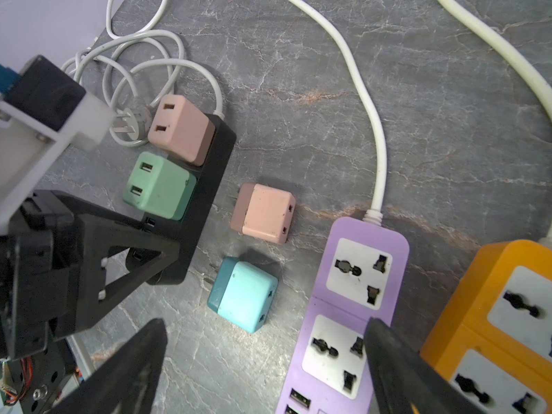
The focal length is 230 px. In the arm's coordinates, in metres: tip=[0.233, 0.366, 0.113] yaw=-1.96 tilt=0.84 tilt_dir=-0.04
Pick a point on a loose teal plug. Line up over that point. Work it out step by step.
Loose teal plug: at (244, 297)
Where the gripper would land: (307, 304)
Offset right in the picture ~ -0.043 m
Offset up in the picture ~ 0.006 m
Picture right, in the arm's axes = (cos(yaw), sin(yaw)) = (cos(-1.96), sin(-1.96)) = (-0.379, -0.925)
Picture up, in the arm's axes = (-sin(yaw), cos(yaw)) = (0.925, -0.379)
Move = offset right * picture right + offset up * picture up = -0.043 * (-0.379, -0.925) + 0.006 * (0.925, -0.379) = (0.022, 0.038) m
Target = tip + move = (0.233, 0.366) + (0.022, 0.038) = (0.255, 0.404) m
Distance to move = sqrt(0.022**2 + 0.038**2) = 0.044 m
Lined up to begin with (within 0.02 m)? 0.044 >= 0.02, so no
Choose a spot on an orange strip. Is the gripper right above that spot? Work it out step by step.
Orange strip: at (467, 304)
Where the gripper would land: (307, 304)
Offset right in the picture ~ 0.096 m
Offset up in the picture ~ 0.005 m
Picture right, in the arm's axes = (cos(yaw), sin(yaw)) = (cos(-1.96), sin(-1.96)) = (-0.379, -0.925)
Picture up, in the arm's axes = (-sin(yaw), cos(yaw)) = (0.925, -0.379)
Move = offset right * picture right + offset up * picture up = 0.096 * (-0.379, -0.925) + 0.005 * (0.925, -0.379) = (-0.032, -0.091) m
Target = tip + move = (0.233, 0.366) + (-0.032, -0.091) = (0.201, 0.275) m
Distance to move = sqrt((-0.032)**2 + (-0.091)**2) = 0.096 m
Lined up (within 0.02 m)? 0.096 >= 0.02, so no
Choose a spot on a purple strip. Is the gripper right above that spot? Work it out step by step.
Purple strip: at (342, 306)
Where the gripper would land: (307, 304)
Offset right in the picture ~ 0.028 m
Offset up in the picture ~ 0.003 m
Picture right, in the arm's axes = (cos(yaw), sin(yaw)) = (cos(-1.96), sin(-1.96)) = (-0.379, -0.925)
Picture up, in the arm's axes = (-sin(yaw), cos(yaw)) = (0.925, -0.379)
Move = offset right * picture right + offset up * picture up = 0.028 * (-0.379, -0.925) + 0.003 * (0.925, -0.379) = (-0.008, -0.027) m
Target = tip + move = (0.233, 0.366) + (-0.008, -0.027) = (0.225, 0.339) m
Distance to move = sqrt((-0.008)**2 + (-0.027)**2) = 0.028 m
Lined up (within 0.02 m)? 0.028 >= 0.02, so no
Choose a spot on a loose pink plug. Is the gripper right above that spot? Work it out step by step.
Loose pink plug: at (264, 213)
Where the gripper would land: (307, 304)
Offset right in the picture ~ -0.025 m
Offset up in the picture ~ 0.066 m
Picture right, in the arm's axes = (cos(yaw), sin(yaw)) = (cos(-1.96), sin(-1.96)) = (-0.379, -0.925)
Picture up, in the arm's axes = (-sin(yaw), cos(yaw)) = (0.925, -0.379)
Move = offset right * picture right + offset up * picture up = -0.025 * (-0.379, -0.925) + 0.066 * (0.925, -0.379) = (0.071, -0.002) m
Target = tip + move = (0.233, 0.366) + (0.071, -0.002) = (0.304, 0.364) m
Distance to move = sqrt(0.071**2 + (-0.002)**2) = 0.071 m
Lined up (within 0.02 m)? 0.071 >= 0.02, so no
